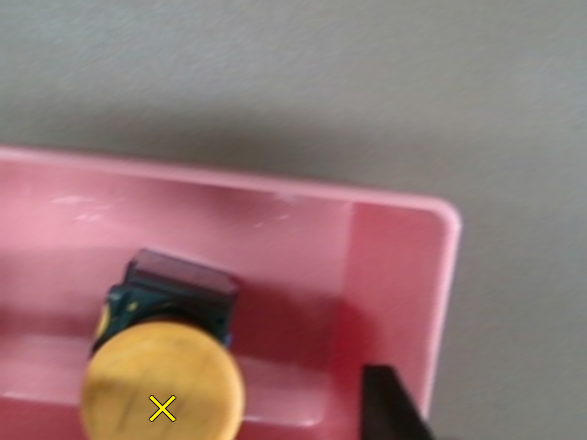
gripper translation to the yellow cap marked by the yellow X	Left by 0.3 cm, down by 0.0 cm and back by 1.3 cm.
